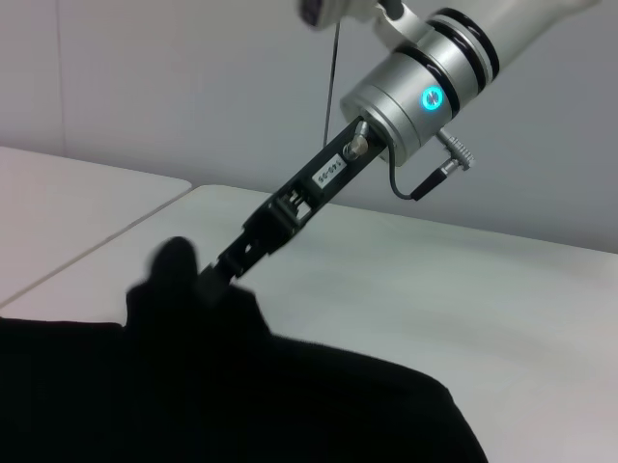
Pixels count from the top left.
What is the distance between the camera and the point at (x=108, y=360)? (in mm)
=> About 388 mm
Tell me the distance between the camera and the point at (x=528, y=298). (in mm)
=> About 548 mm
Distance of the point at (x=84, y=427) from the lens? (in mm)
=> About 331 mm
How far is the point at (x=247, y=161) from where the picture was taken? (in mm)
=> About 775 mm
